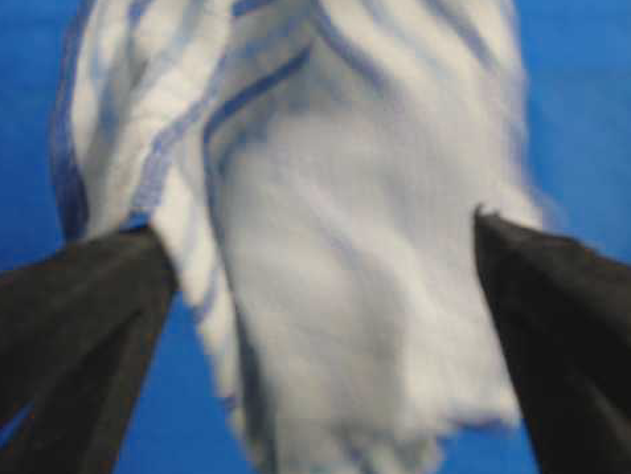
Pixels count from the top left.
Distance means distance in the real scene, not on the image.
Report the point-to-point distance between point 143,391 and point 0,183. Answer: 7.9 inches
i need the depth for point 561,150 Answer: 23.5 inches
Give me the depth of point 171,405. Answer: 20.3 inches
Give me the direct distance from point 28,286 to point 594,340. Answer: 3.0 inches
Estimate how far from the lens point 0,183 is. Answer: 24.0 inches
